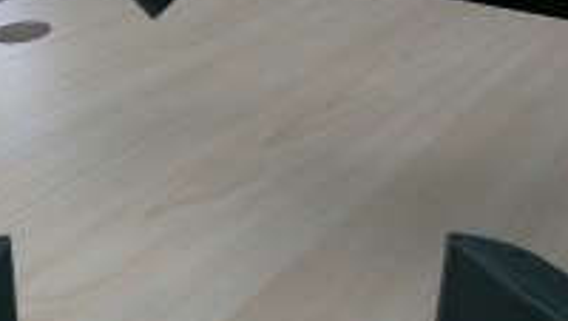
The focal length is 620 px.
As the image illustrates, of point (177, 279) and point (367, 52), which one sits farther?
point (367, 52)

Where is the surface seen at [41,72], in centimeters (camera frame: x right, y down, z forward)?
(-16.7, -6.2, 41.2)

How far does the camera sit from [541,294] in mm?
85

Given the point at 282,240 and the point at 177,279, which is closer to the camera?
the point at 177,279

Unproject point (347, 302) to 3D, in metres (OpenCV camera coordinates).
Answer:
(0.024, 0.055, 0.239)

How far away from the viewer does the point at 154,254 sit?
0.837 ft

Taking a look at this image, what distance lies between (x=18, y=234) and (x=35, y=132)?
96 millimetres

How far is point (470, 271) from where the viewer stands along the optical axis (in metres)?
0.096

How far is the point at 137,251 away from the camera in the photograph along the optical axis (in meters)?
0.257

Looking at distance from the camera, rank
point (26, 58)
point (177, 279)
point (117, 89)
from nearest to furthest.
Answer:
1. point (177, 279)
2. point (117, 89)
3. point (26, 58)

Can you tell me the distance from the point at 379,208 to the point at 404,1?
0.964 feet

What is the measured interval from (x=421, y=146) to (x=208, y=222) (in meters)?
0.127

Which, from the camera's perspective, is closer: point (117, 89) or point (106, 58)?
point (117, 89)

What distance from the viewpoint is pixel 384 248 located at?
0.268m

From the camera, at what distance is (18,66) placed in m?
0.419

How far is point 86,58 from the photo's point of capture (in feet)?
1.419

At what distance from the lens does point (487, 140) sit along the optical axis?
0.349 meters

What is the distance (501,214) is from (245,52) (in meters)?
0.220

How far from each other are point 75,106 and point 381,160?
0.185 metres

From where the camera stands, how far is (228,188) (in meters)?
0.300

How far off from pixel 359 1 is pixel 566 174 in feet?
0.874

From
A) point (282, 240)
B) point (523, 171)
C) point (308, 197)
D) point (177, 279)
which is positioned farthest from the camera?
point (523, 171)

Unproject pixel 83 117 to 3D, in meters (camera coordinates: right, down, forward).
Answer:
(-0.119, -0.026, 0.356)
